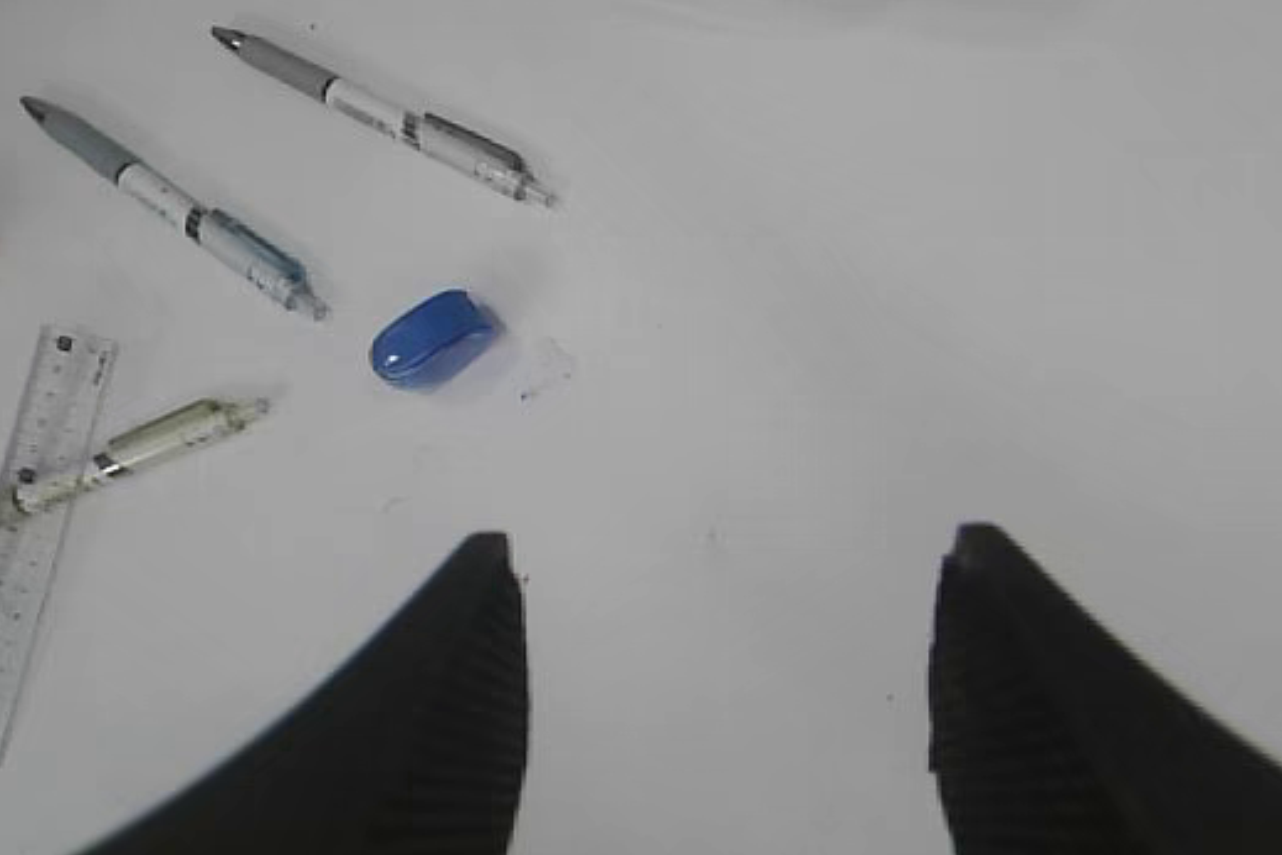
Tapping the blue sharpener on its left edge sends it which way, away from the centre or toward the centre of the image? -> toward the centre
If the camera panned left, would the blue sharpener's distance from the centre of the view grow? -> no
